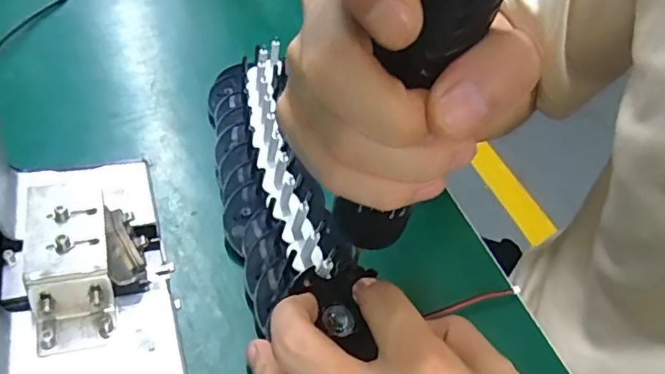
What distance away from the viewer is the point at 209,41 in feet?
1.588

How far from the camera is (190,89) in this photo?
42.5 cm

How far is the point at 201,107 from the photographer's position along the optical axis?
0.411m

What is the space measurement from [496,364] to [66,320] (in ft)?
0.564

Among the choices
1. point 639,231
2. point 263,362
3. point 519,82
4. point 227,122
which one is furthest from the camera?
point 227,122

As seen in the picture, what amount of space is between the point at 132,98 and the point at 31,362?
26.6cm

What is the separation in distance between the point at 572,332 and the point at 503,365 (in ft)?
0.470

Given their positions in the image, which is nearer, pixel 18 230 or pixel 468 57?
pixel 468 57

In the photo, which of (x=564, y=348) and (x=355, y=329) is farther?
(x=564, y=348)

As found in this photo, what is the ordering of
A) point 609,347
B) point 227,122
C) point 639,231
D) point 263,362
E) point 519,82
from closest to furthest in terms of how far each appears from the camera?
point 519,82 → point 263,362 → point 639,231 → point 609,347 → point 227,122

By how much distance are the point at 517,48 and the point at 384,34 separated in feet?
0.141

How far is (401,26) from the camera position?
144 mm

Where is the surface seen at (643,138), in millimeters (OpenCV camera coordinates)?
(155, -24, 274)

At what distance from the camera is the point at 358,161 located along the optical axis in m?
0.181

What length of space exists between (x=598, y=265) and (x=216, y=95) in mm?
282

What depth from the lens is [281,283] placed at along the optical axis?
29.6cm

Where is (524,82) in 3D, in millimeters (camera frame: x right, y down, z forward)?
(56, -31, 161)

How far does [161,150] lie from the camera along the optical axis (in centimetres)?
37.5

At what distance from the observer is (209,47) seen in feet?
1.557

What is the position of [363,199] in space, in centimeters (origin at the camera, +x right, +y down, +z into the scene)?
(1.1, 0.5, 19.5)

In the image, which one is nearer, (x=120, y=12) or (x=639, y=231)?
(x=639, y=231)

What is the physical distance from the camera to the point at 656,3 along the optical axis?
267 millimetres
